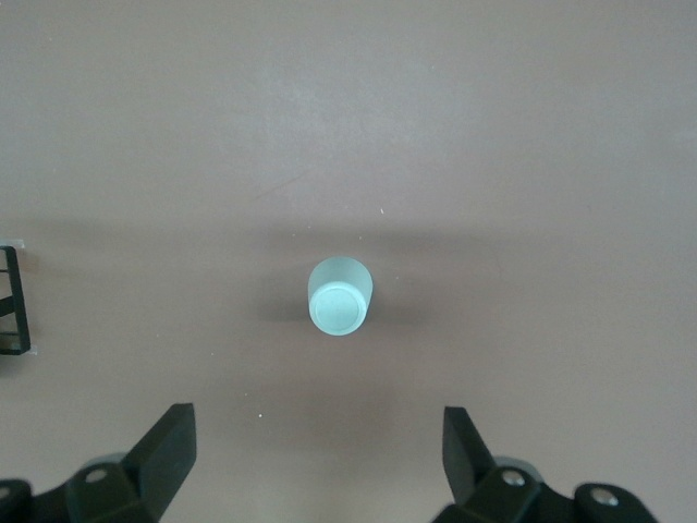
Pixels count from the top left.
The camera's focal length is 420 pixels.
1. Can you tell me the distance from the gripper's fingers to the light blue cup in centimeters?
25
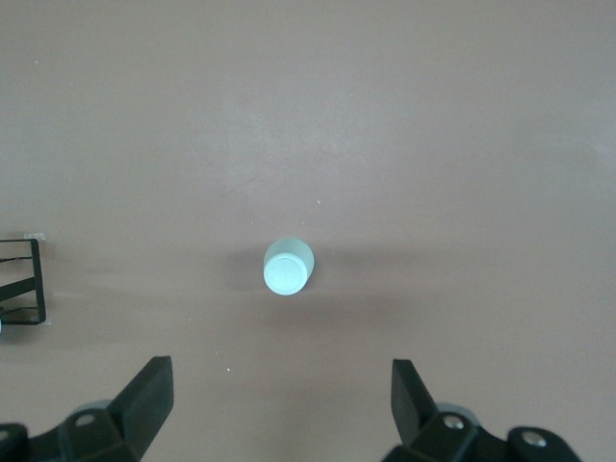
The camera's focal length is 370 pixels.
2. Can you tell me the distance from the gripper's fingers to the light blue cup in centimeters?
32
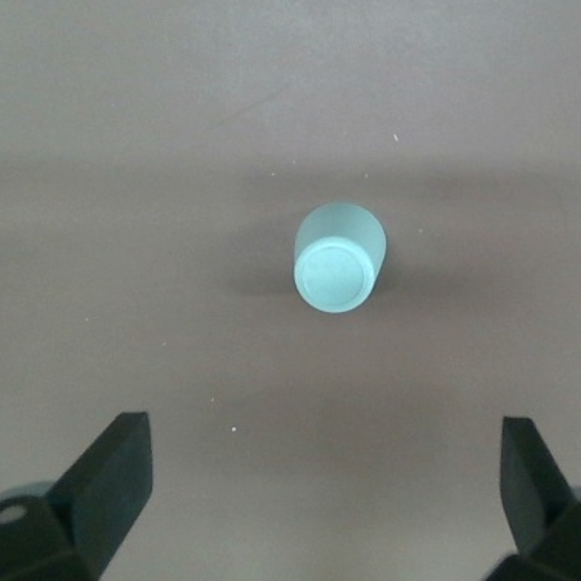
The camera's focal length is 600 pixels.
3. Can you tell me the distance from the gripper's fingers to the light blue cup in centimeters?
26
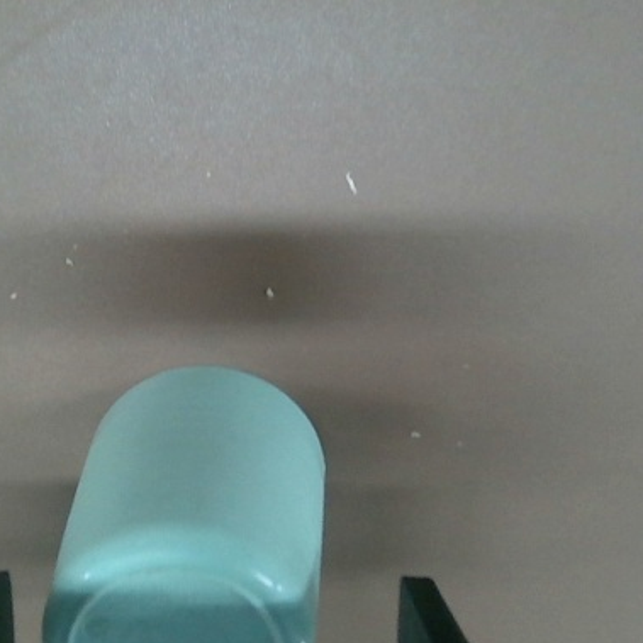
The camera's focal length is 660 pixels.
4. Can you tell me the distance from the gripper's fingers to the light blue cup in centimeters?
4
